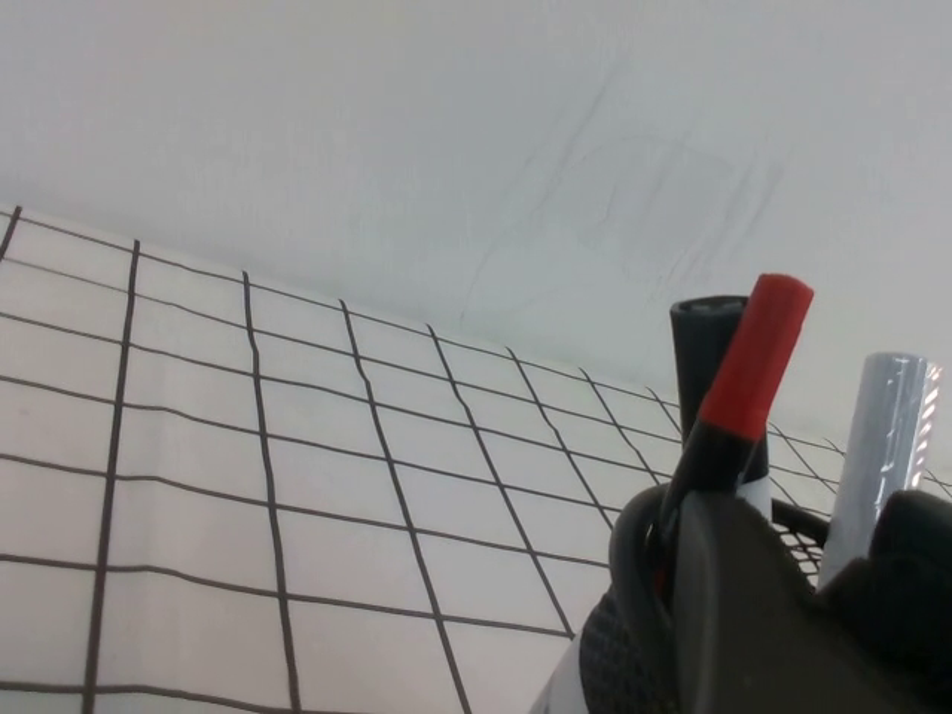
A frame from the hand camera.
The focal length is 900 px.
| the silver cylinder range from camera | 17.3 centimetres. |
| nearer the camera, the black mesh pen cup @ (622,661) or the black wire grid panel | The black mesh pen cup. |
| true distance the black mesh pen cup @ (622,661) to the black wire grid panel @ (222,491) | 17.7 centimetres. |
